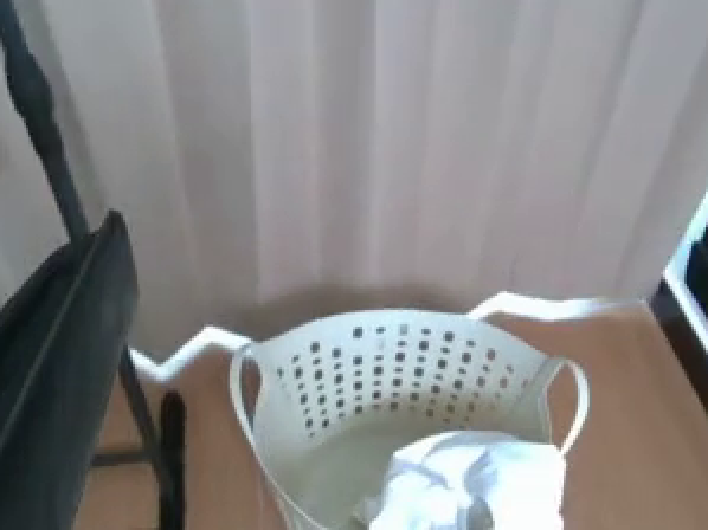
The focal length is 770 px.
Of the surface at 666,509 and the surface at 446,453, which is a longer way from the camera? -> The surface at 666,509.
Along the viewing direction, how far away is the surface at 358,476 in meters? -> 1.304 m.
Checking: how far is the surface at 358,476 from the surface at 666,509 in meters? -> 0.535 m.
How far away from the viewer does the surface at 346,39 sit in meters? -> 1.021 m.
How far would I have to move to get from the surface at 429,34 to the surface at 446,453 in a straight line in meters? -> 0.559 m.
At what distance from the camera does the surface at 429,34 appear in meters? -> 1.029 m.
